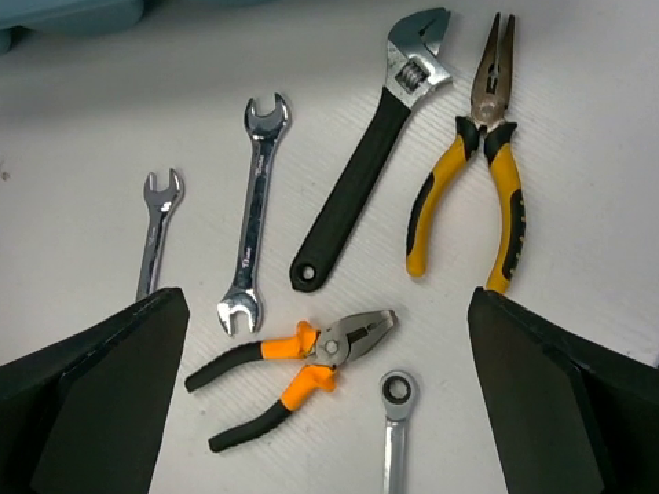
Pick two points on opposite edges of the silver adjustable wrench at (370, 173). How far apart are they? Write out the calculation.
Actual size ≈ 18.1 cm
Opposite edges: (323, 286), (440, 8)
Size in pixels = √((440 − 323)² + (286 − 8)²) = 302 px
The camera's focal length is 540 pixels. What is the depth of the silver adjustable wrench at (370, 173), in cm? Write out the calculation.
Distance from the camera = focal length × actual size / size in pixels = 540 × 18.1 / 302 = 32.4 cm
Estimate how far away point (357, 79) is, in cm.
34.2
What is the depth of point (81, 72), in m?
0.409
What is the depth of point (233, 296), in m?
0.344
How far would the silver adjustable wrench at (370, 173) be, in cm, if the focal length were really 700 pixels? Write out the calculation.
Distance from the camera = focal length × actual size / size in pixels = 700 × 18.1 / 302 = 42.0 cm
